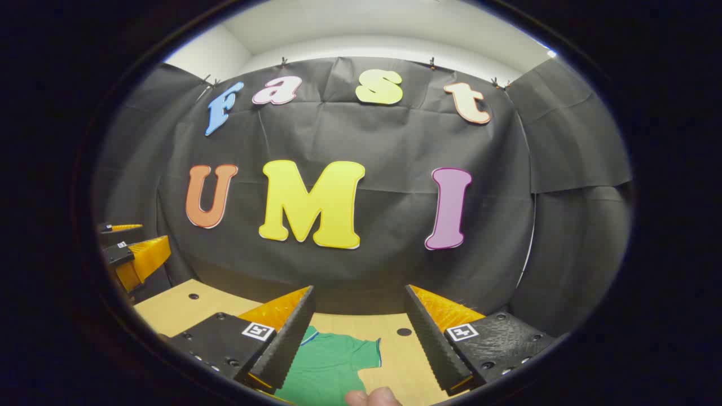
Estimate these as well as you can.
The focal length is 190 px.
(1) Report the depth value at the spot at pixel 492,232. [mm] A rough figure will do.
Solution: 567 millimeters
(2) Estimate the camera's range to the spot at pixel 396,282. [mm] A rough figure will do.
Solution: 587 millimeters
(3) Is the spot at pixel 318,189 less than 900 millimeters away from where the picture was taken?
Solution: yes
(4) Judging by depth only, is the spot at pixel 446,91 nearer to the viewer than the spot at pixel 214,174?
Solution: no
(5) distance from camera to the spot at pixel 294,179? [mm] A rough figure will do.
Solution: 565 millimeters
